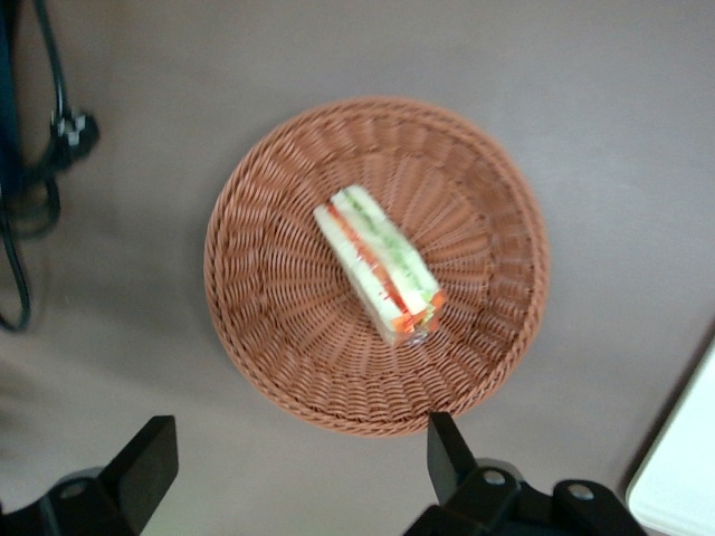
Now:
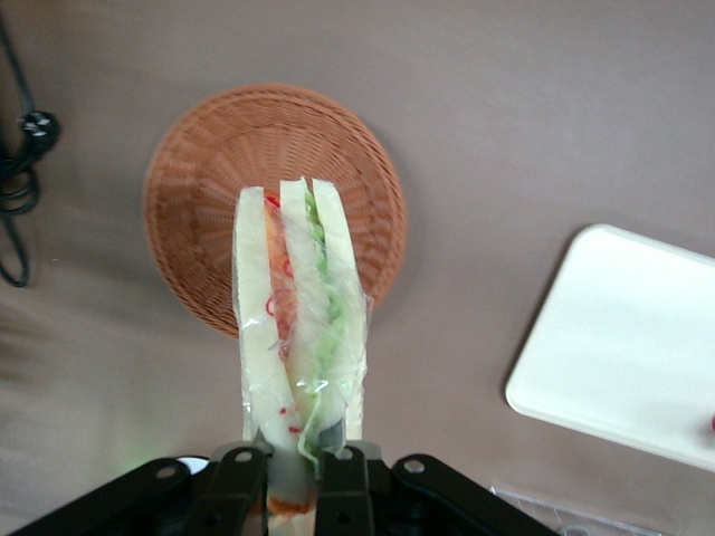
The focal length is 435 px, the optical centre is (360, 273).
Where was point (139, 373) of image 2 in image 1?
hidden
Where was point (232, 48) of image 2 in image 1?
[336, 53]
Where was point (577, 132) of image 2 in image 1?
out of view
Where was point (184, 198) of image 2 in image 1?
[255, 233]
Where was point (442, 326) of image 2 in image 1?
[556, 411]
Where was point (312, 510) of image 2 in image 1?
moved
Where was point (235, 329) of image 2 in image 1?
[308, 410]
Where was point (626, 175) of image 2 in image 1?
out of view
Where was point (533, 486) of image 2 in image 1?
out of view
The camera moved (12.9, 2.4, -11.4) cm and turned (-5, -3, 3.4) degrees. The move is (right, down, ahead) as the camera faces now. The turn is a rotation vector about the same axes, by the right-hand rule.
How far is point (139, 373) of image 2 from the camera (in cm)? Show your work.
In image 1: hidden, so can't triangulate
Depth ≈ 61.0 cm
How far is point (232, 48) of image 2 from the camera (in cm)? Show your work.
In image 1: (336, 53)
Lens distortion: small
Corrected for the turn = (336, 53) rotated by (5, 3, -3.4) degrees = (343, 5)
Parallax in x = 343 - 232 = 111 px
Pixels from centre = 343 - 360 = -17 px
Depth = (focal length · move right - pixels from centre · move ahead) / parallax = (435 · 12.9 - (-17) · (-11.4)) / 111 = (5611.5 - 193.8) / 111 = 5417.7 / 111 = 48.8 cm
